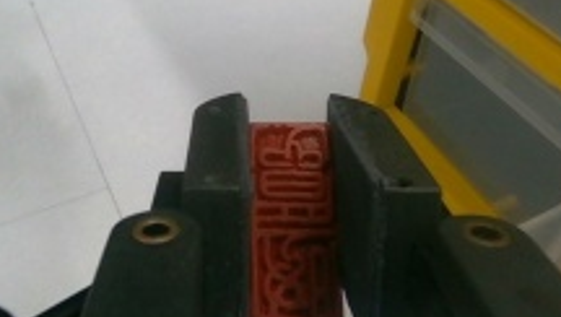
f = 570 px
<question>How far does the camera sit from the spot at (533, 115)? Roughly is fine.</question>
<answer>23 centimeters.</answer>
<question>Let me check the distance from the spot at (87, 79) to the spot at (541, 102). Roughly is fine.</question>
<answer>26 centimeters.</answer>
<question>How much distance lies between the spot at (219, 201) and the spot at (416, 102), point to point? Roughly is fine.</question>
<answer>25 centimeters.</answer>
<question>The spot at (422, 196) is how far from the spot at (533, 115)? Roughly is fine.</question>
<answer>17 centimeters.</answer>
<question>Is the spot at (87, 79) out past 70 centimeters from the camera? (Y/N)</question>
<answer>N.</answer>
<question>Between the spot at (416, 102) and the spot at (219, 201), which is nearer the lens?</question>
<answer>The spot at (219, 201).</answer>
